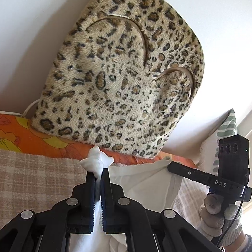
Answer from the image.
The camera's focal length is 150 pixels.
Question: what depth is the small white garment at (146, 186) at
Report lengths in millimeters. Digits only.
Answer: 193

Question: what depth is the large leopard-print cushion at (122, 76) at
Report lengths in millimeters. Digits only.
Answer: 268

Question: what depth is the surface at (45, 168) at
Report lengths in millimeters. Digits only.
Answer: 189

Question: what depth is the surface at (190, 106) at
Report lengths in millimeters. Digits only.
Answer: 552

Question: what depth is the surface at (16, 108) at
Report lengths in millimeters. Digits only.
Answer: 273

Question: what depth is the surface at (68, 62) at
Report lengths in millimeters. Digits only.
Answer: 208

